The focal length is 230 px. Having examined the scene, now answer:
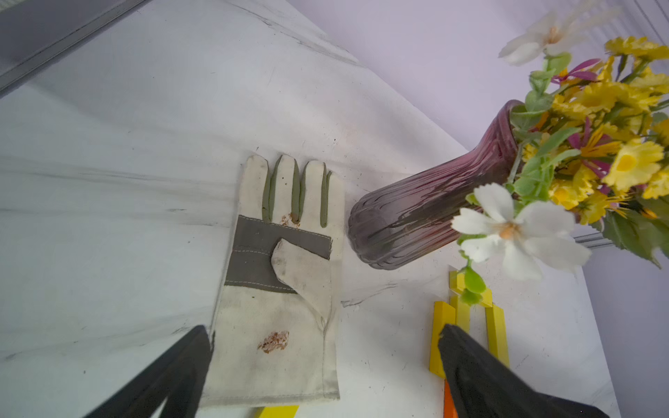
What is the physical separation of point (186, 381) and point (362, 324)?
0.828 ft

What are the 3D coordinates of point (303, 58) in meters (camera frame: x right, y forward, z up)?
(-0.046, 0.416, 0.245)

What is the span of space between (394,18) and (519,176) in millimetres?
421

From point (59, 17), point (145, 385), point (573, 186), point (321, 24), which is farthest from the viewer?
point (321, 24)

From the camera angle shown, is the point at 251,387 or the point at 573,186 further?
the point at 251,387

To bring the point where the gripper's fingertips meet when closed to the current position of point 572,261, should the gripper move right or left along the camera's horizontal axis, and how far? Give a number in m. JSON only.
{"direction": "right", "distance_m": 0.095}

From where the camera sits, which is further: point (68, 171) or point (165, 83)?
point (165, 83)

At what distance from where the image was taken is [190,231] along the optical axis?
0.801 feet

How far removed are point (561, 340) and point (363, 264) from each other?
515 millimetres

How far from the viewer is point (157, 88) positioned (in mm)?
279

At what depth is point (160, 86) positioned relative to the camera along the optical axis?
282 mm

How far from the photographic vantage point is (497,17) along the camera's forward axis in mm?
391

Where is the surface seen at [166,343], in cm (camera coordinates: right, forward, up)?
(-14.3, 20.7, -11.3)

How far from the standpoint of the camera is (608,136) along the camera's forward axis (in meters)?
0.13

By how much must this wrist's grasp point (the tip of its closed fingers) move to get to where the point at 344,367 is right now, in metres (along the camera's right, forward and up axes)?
(0.018, 0.175, -0.124)

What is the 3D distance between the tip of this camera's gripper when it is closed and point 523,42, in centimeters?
17.7

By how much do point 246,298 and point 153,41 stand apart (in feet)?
1.05

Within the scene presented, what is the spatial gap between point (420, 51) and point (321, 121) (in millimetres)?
250

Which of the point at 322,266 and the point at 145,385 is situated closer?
the point at 145,385

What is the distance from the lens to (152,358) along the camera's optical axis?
0.654 ft

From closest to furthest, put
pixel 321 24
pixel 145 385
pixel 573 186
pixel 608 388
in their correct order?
pixel 145 385, pixel 573 186, pixel 321 24, pixel 608 388

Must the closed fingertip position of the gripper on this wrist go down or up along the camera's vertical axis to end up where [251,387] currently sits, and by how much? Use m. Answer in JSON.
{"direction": "down", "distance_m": 0.111}

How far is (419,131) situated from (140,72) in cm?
48.1

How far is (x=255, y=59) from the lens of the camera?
1.197ft

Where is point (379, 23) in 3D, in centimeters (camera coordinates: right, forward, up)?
(9.4, 43.8, 31.9)

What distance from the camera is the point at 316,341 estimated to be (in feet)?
0.87

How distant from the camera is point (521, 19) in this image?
1.266 feet
